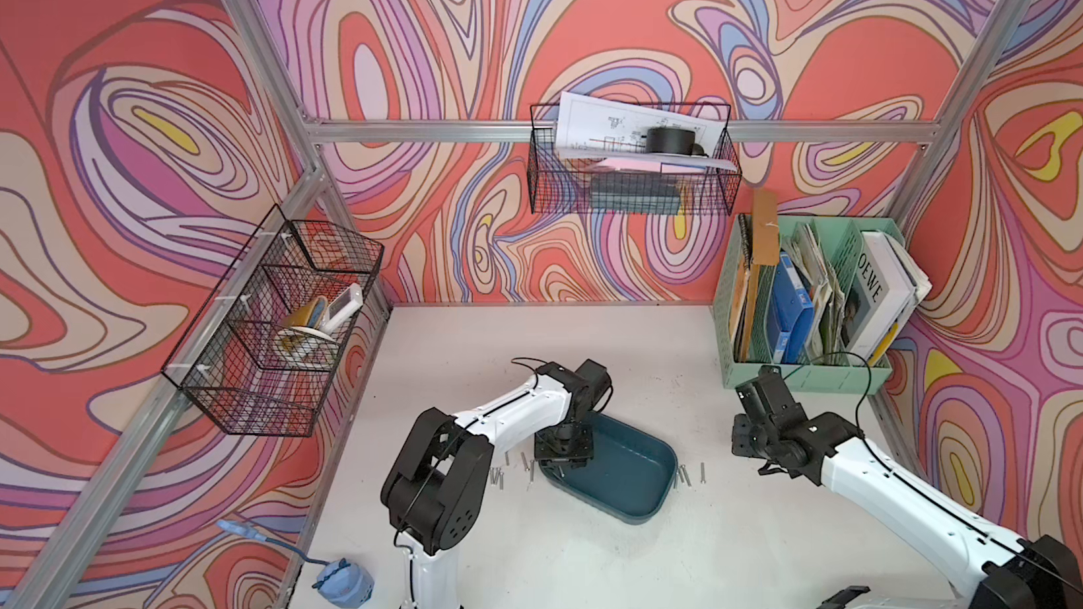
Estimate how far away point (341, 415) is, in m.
1.069
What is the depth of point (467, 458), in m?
0.497
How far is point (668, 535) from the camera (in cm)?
87.1
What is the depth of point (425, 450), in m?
0.513
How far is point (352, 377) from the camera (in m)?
1.133
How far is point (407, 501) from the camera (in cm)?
51.1
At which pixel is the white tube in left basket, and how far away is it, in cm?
(342, 308), 75.5 cm
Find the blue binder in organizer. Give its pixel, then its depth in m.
(792, 327), 0.955 m
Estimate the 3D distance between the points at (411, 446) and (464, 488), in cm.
8.0
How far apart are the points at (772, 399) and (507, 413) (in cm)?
34.8
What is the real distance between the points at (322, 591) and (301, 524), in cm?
25.1
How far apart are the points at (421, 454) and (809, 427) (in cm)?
45.8
